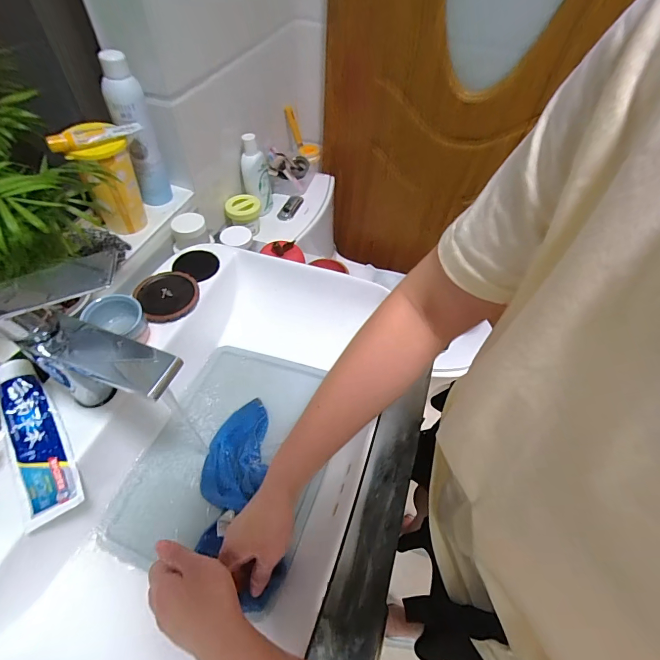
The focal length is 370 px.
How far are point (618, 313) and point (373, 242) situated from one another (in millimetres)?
1233

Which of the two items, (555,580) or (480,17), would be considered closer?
(555,580)

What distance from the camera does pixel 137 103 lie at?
0.575 m

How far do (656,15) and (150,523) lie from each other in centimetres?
59.1

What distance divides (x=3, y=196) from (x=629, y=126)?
46.2 cm

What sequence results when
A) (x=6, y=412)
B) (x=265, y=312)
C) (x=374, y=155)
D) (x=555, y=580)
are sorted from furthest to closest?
(x=374, y=155) → (x=265, y=312) → (x=6, y=412) → (x=555, y=580)

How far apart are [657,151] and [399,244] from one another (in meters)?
1.271

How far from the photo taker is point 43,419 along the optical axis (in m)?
0.422

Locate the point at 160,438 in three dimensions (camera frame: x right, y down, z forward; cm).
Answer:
(-24.0, 15.3, 52.1)

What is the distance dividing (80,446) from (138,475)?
99 millimetres

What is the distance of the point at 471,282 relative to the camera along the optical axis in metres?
0.268

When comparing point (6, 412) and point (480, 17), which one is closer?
point (6, 412)

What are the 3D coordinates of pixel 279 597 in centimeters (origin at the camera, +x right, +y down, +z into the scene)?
(-5.3, 28.0, 38.7)

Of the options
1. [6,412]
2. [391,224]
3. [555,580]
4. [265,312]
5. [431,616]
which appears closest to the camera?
[555,580]

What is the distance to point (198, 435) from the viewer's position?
20.66 inches

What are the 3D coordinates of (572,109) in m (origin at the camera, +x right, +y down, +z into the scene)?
(0.127, -0.116, 0.193)

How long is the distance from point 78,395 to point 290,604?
0.334m

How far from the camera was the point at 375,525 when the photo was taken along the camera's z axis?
0.444 meters

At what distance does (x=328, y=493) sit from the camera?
1.417ft

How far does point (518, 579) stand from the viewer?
251 millimetres

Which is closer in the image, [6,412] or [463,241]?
[463,241]

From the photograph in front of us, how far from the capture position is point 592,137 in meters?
0.177

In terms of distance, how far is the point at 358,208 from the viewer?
126.8cm
